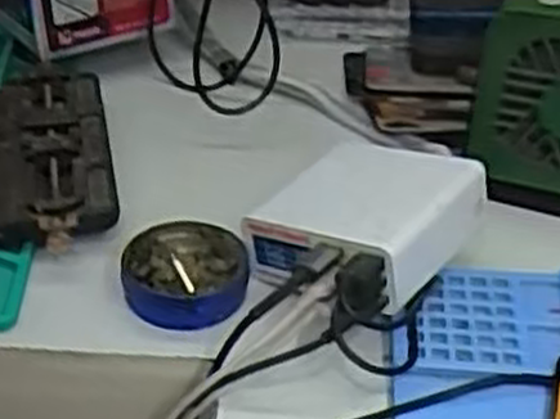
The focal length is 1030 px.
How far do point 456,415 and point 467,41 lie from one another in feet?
1.059

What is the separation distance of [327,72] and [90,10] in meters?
0.172

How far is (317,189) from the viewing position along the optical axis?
20.10 inches

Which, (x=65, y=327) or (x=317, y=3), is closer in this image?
(x=65, y=327)

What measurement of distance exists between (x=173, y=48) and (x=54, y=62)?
92 mm

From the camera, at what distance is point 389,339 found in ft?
1.541

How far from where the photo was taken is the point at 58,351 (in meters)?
0.465

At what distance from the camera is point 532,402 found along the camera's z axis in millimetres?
439

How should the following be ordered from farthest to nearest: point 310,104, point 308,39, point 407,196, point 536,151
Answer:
point 308,39 > point 310,104 > point 536,151 > point 407,196

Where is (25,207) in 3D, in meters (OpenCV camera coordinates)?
(-0.129, -0.001, 0.513)

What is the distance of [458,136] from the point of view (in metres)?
0.579

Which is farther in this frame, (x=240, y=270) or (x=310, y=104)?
(x=310, y=104)

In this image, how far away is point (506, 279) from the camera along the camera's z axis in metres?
0.496

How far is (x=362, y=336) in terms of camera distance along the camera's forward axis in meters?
0.474

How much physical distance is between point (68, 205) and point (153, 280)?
0.062 m

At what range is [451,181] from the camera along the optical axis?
48.5 centimetres

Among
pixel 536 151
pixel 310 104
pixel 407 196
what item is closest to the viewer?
pixel 407 196

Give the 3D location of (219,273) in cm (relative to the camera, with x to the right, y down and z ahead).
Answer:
(-3.0, 3.1, 50.4)

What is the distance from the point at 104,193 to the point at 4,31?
0.709ft

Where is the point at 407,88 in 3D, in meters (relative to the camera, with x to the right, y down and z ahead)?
(0.076, -0.073, 0.637)

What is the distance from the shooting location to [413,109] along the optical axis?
624 mm

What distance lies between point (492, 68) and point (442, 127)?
7.0cm
